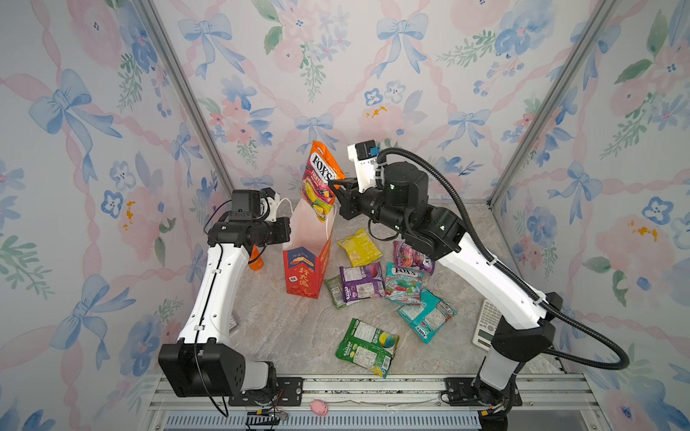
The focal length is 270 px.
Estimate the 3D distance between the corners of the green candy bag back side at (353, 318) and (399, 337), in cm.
15.6
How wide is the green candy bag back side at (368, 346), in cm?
16.1
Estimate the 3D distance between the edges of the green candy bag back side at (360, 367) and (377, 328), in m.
0.123
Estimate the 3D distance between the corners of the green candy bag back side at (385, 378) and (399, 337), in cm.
12.6
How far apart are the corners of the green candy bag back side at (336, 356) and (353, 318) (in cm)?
12.9
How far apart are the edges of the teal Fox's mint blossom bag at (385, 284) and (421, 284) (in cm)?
12.4
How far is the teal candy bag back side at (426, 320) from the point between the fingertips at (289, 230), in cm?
51.5
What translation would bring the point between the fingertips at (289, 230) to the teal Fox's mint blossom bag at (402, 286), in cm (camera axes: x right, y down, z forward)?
35.8, 19.6, 13.4
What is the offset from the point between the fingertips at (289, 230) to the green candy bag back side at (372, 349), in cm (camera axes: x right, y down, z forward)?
24.4, 35.5, 0.9
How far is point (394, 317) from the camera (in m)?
0.896
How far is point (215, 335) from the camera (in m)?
0.409
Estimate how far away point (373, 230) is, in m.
1.132
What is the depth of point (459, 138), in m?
1.033
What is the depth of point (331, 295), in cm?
93.0
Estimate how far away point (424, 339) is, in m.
0.839
